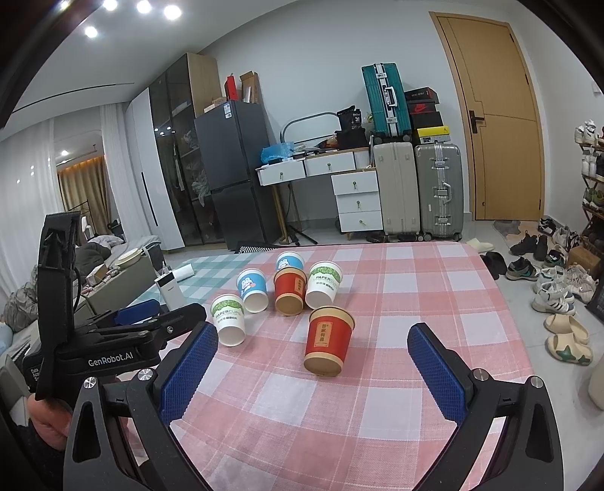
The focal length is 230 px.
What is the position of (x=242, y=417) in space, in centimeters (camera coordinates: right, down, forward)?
(-9.5, 21.5, 25.4)

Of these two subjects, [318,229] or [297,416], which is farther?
[318,229]

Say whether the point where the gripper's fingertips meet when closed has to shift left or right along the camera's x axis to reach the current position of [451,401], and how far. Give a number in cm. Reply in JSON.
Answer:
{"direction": "right", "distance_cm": 5.1}

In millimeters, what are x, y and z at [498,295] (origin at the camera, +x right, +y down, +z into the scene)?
(371, 70, 346)

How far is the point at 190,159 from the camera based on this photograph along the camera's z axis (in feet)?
6.90

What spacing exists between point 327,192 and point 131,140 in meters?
2.85

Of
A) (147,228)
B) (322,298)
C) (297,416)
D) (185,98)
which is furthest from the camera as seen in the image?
(147,228)

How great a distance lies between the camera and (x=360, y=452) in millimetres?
187

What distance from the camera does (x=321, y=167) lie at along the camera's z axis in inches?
66.96

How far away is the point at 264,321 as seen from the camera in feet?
1.48

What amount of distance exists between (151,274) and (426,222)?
189.7 cm

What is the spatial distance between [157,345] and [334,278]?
375 millimetres

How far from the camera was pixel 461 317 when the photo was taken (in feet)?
1.10

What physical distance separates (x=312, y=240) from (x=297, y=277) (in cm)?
164.6

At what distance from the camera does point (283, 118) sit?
203.1cm

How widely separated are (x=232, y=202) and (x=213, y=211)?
1.329 ft

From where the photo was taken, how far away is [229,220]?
2147mm

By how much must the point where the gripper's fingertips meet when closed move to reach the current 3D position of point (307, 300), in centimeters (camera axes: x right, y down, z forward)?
(-0.9, 4.0, 31.2)

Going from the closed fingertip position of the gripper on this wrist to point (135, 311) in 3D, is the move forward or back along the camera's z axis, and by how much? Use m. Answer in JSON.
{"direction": "forward", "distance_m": 0.064}

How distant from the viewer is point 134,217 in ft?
8.03

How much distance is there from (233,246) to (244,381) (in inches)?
83.05

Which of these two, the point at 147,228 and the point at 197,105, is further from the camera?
the point at 147,228

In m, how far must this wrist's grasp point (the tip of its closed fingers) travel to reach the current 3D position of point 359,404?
0.20

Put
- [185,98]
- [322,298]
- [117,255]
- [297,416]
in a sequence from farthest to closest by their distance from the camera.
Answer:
[185,98] > [117,255] > [322,298] > [297,416]

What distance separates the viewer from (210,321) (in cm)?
47.4

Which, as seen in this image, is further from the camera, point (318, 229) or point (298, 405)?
point (318, 229)

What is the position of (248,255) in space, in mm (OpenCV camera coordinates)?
(-300, -23, 1065)
